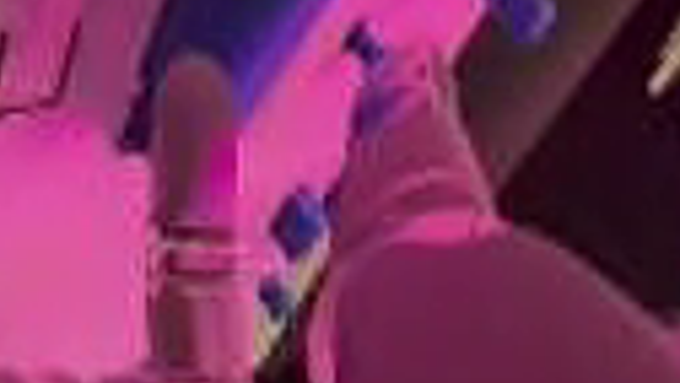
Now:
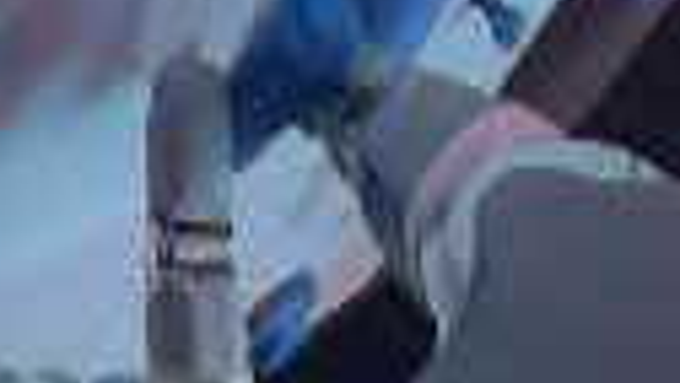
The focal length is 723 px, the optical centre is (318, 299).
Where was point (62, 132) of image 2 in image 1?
out of view
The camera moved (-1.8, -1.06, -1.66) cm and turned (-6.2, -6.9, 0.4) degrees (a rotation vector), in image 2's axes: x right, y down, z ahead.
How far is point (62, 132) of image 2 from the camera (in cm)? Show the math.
Same point in image 1: out of view, so can't triangulate
Depth ~ 15.1 cm
